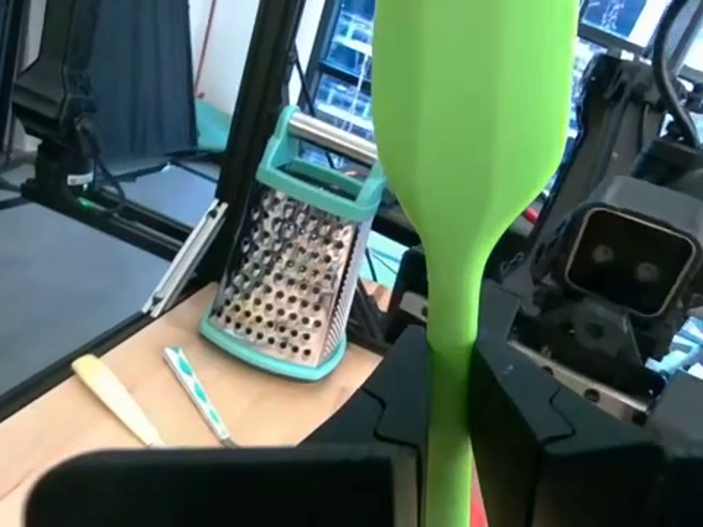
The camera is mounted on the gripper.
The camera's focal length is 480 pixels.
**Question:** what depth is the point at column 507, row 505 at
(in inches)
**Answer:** 2.7 in.

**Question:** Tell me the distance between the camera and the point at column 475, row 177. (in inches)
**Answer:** 3.3 in.

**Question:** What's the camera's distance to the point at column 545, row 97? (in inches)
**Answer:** 3.1 in.

